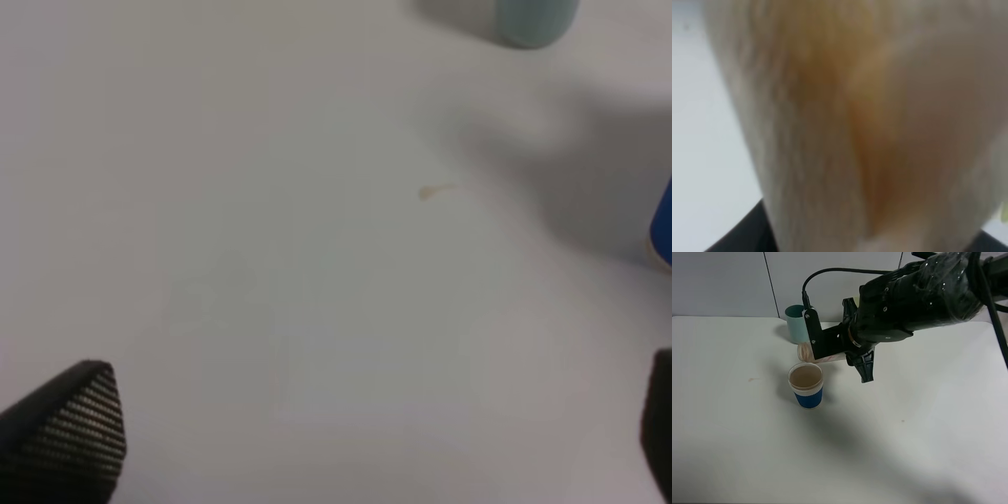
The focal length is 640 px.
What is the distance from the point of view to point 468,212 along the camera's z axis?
1.417ft

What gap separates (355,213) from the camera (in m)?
0.435

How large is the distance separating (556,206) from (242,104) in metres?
0.247

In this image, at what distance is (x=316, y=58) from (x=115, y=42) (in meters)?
0.175

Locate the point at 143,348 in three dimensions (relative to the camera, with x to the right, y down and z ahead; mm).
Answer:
(-113, 60, 380)

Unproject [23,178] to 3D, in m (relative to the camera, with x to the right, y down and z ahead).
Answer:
(-0.225, -0.050, 0.467)

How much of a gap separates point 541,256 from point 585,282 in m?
0.030

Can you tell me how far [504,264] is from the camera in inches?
16.02

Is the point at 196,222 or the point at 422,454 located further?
the point at 196,222

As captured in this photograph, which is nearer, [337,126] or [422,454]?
[422,454]

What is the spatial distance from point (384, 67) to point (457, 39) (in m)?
0.071

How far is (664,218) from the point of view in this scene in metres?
0.379

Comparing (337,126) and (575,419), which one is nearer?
(575,419)

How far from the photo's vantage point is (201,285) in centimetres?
40.6

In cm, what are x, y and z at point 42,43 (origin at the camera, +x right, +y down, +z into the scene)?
(-25.2, -17.6, 55.6)

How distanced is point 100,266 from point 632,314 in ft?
1.090

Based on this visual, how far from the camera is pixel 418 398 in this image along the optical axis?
356 millimetres

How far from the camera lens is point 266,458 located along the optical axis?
1.107 ft

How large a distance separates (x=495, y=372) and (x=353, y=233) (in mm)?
128

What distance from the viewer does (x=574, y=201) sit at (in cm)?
43.2

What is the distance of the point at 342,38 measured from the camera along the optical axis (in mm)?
547
